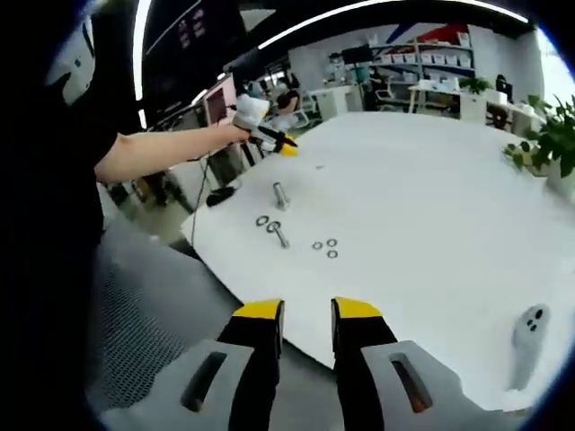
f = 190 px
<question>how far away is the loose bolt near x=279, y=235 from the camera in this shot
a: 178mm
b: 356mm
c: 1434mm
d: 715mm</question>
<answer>b: 356mm</answer>
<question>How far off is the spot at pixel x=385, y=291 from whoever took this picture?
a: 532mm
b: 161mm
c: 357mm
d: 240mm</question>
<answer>d: 240mm</answer>
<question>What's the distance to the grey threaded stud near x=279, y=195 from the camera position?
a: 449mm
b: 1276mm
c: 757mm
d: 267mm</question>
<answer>a: 449mm</answer>
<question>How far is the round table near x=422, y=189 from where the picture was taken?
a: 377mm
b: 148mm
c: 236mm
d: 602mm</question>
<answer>a: 377mm</answer>
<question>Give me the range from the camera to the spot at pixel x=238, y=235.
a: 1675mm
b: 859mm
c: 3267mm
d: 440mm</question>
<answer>d: 440mm</answer>
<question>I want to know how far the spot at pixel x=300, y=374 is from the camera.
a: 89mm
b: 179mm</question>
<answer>b: 179mm</answer>
